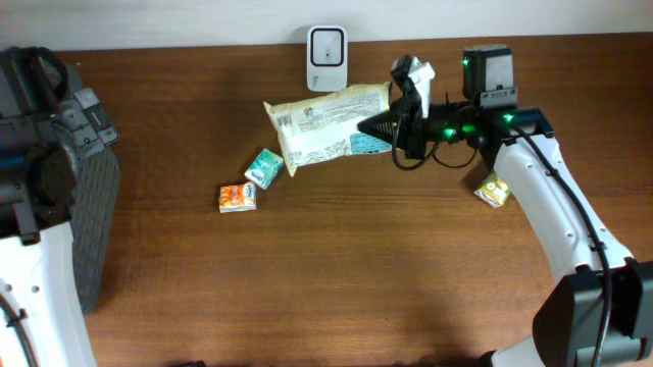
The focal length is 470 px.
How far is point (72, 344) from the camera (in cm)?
37.2
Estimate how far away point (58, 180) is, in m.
0.378
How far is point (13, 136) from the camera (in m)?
0.385
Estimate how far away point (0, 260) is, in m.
0.346
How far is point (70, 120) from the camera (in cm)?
51.0
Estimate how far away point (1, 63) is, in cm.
37.1
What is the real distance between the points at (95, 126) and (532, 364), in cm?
59.8
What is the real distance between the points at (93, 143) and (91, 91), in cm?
6.2
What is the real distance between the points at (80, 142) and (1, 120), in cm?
14.1
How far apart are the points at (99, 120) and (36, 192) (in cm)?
21.1
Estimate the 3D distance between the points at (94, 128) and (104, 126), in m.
0.023
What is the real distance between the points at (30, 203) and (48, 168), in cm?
3.5
